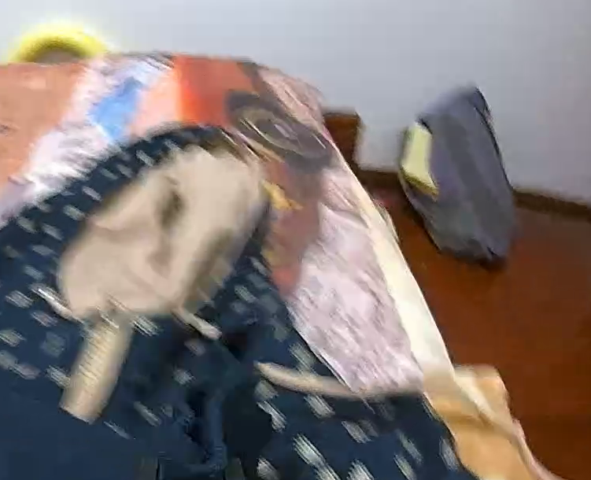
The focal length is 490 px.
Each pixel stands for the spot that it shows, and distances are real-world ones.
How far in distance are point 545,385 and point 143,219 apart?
100.5 cm

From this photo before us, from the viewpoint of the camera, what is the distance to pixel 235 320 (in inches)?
12.04

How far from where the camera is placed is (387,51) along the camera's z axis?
1.341m

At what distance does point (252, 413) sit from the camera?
0.240 m

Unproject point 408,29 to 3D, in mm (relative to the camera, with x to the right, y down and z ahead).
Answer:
(351, -617, 1302)

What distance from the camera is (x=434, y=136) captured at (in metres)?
1.340

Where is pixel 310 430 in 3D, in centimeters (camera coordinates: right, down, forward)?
(1.0, 9.5, 23.4)

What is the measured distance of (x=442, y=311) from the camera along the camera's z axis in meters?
1.160

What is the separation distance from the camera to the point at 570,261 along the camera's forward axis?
1.451 m

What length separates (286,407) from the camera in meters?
0.242

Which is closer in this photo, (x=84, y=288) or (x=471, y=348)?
(x=84, y=288)

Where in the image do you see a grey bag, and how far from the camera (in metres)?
(465, 182), 1.302 metres

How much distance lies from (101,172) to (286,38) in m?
1.030

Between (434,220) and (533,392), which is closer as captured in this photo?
(533,392)

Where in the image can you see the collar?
(166, 237)

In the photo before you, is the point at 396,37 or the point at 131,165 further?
the point at 396,37

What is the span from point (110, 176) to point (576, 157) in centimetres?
170.8

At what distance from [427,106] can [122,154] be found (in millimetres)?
1216

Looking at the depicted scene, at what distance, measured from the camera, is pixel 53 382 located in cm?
23.1
